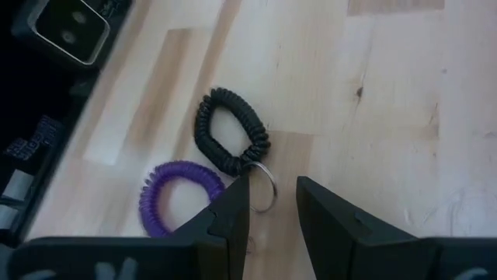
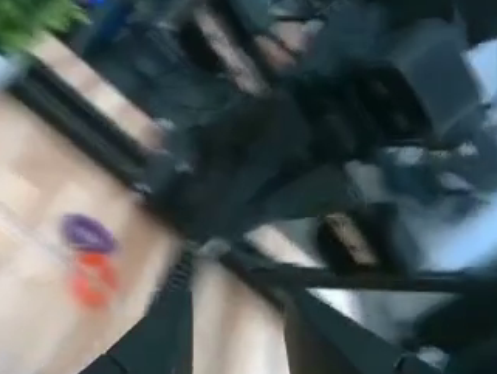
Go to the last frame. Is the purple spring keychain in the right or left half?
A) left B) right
A
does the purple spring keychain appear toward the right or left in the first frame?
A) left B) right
A
